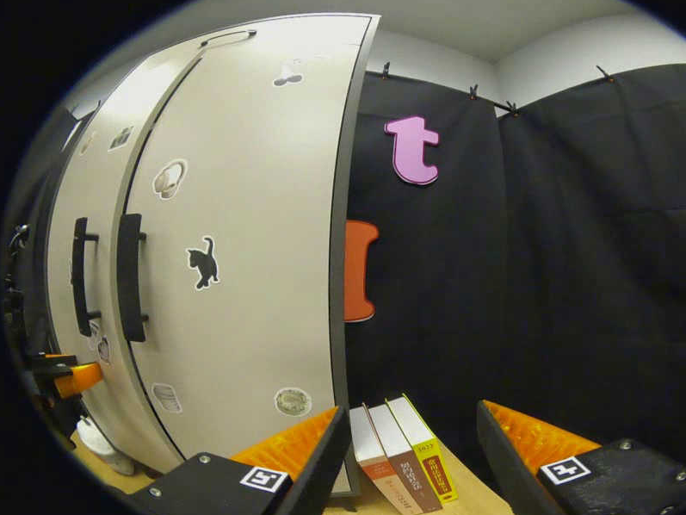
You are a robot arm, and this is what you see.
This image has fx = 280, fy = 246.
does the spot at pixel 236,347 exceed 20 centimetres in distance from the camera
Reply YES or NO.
YES
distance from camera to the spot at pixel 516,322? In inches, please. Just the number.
30.5
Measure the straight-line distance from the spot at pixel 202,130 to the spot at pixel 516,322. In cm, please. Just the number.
101.9
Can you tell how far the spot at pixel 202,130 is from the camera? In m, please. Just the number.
0.276
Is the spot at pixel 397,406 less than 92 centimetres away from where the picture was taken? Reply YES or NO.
YES
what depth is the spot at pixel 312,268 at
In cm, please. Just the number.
30.2
